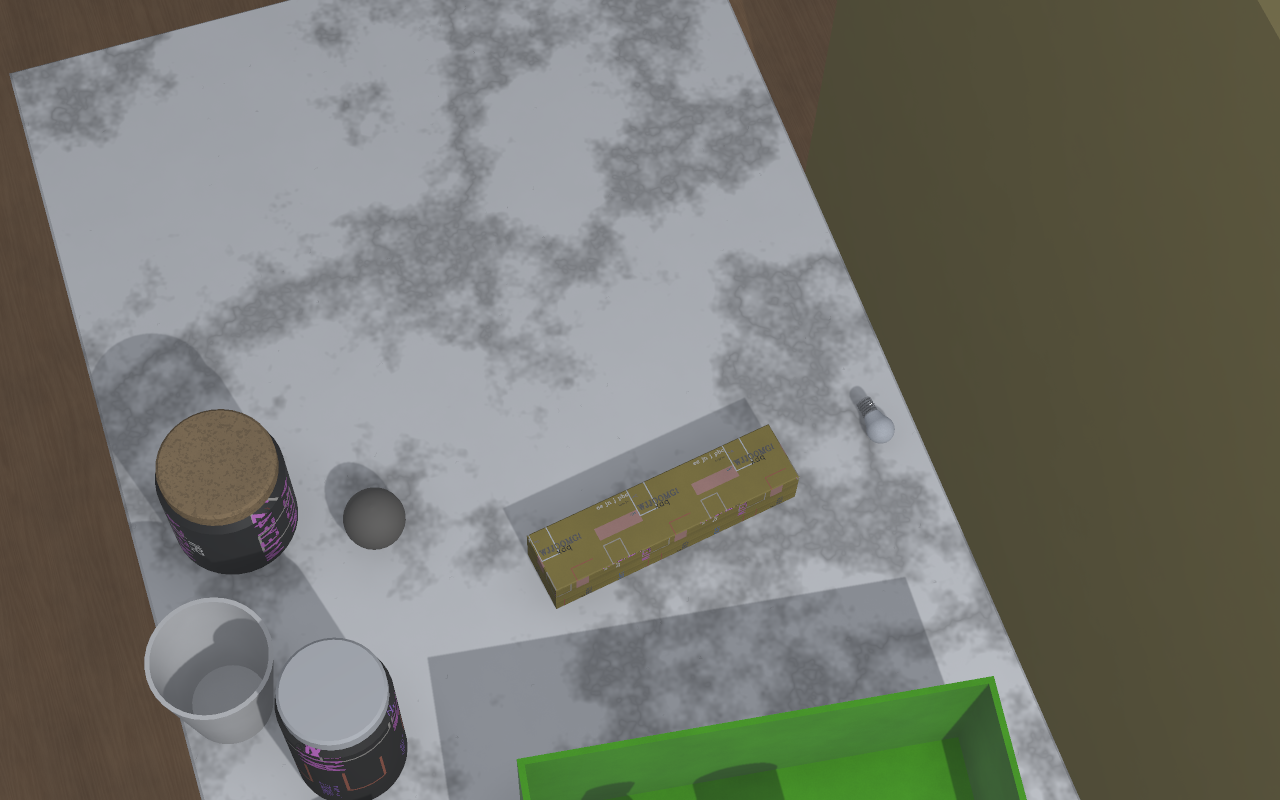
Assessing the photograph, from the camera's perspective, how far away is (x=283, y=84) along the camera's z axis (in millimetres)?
1638

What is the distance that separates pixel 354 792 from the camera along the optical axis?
1.370 metres

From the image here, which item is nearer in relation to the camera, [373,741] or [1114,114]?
[373,741]

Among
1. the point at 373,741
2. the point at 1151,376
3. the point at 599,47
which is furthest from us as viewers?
the point at 599,47

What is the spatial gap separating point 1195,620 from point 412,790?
1.940ft

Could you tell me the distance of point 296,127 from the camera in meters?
1.622

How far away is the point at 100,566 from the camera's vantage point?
84.02 inches

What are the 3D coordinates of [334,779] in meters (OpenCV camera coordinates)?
(-0.192, 0.238, 1.340)

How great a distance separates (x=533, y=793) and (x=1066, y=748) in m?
0.756

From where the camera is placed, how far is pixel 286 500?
1.428 m

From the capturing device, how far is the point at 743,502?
1461 millimetres

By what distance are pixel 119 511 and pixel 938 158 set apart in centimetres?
91.0

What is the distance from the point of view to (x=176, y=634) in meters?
1.370

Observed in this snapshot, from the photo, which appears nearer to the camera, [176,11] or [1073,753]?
[1073,753]

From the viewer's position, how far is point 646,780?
1.380 metres

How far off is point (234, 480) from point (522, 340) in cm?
25.9

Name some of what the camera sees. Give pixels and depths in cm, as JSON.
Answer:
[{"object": "box", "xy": [662, 516], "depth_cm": 145.4}, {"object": "jar", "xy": [341, 720], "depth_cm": 128.5}]

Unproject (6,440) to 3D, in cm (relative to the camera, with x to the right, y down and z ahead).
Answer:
(-65.0, 4.2, 219.0)
